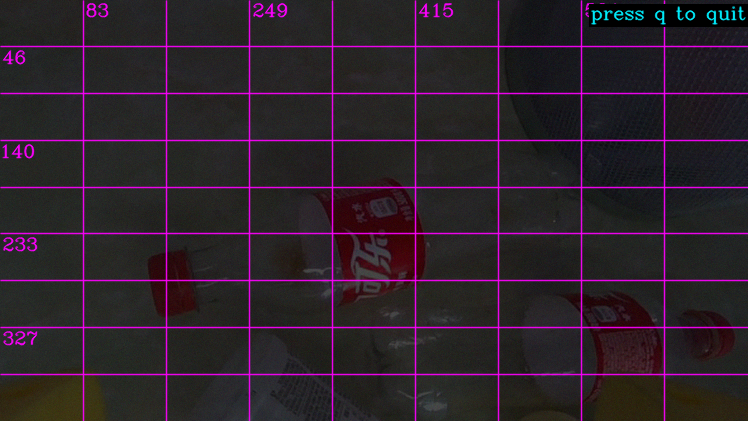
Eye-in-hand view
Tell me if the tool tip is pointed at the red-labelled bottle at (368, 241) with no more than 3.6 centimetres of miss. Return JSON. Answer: {"estimate": false}
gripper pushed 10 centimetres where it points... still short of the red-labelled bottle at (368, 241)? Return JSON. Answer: {"estimate": true}
